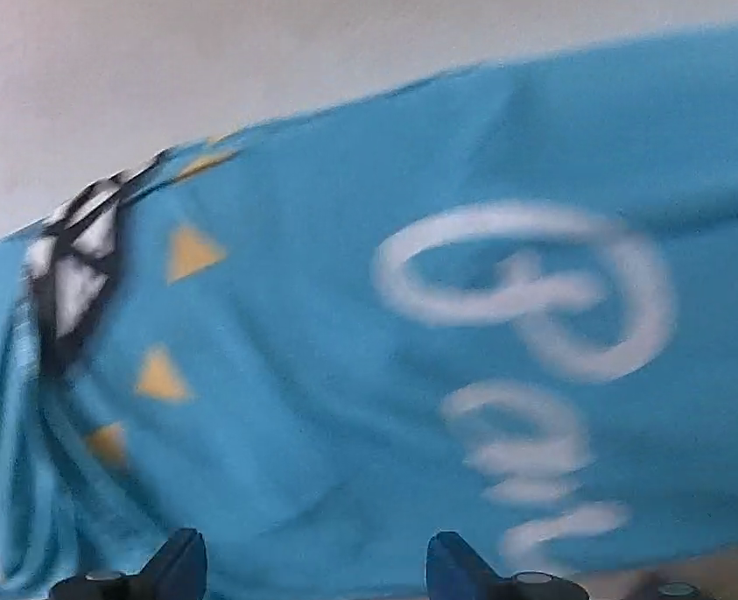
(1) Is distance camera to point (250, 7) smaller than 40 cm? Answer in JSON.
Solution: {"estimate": true}
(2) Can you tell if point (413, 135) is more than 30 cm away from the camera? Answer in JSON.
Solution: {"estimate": false}
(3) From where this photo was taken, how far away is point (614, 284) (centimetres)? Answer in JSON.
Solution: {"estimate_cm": 18.8}
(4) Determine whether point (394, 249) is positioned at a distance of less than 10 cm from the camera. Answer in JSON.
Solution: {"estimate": false}
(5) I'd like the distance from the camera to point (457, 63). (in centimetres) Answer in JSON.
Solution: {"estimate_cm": 26.8}
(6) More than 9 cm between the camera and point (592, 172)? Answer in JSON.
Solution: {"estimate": true}
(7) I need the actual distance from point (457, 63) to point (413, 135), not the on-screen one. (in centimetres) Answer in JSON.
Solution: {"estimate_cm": 8.0}
